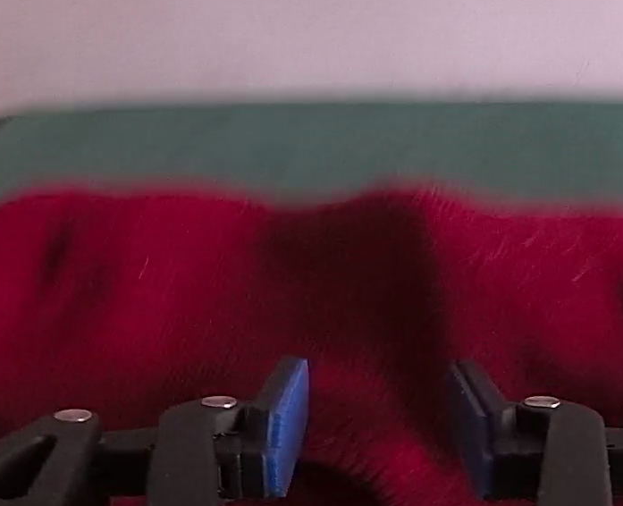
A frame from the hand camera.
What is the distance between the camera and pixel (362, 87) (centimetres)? about 46.4 centimeters
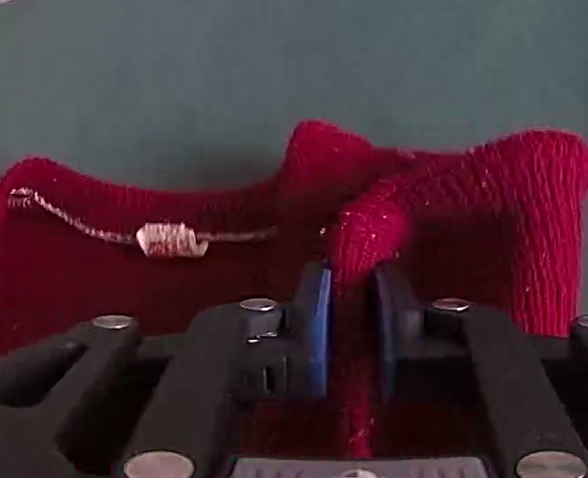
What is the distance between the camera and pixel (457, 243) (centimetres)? about 13.1 centimeters
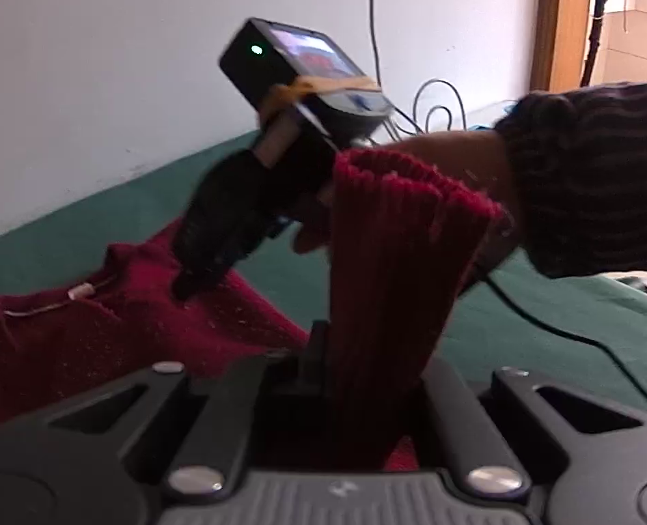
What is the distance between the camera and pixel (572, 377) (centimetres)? about 33.0 centimeters
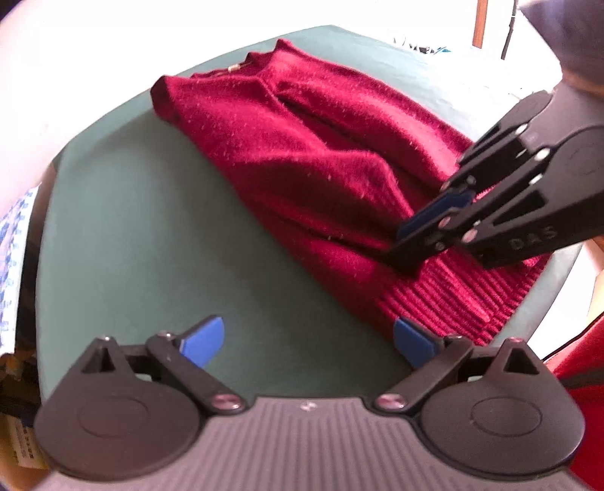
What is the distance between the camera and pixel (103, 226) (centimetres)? about 26.5 centimeters
